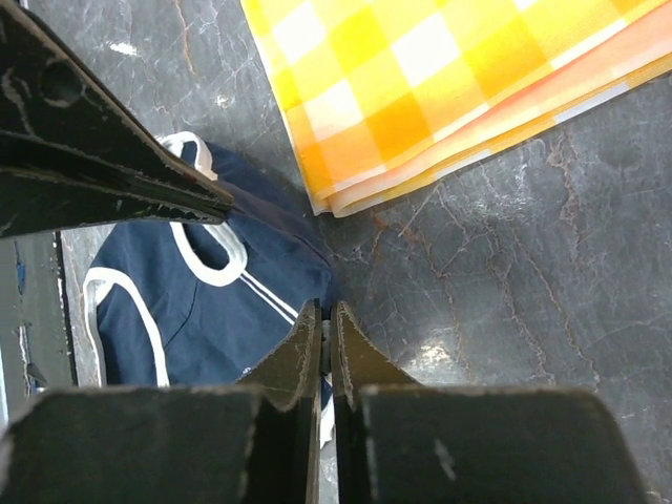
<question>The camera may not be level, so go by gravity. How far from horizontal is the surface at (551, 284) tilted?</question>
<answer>0 deg.</answer>
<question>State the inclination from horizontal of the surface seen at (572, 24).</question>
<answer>2 deg.</answer>
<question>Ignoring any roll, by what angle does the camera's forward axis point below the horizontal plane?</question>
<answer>61 deg.</answer>
